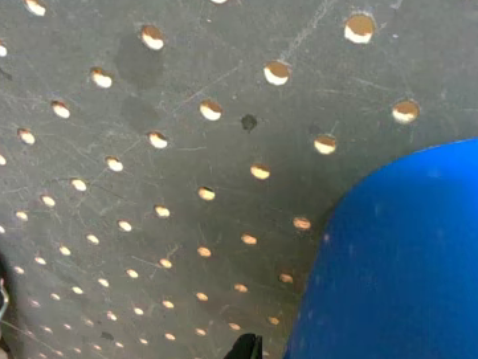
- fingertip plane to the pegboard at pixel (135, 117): 3.4 cm
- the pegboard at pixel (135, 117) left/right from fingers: left by 4.2 cm
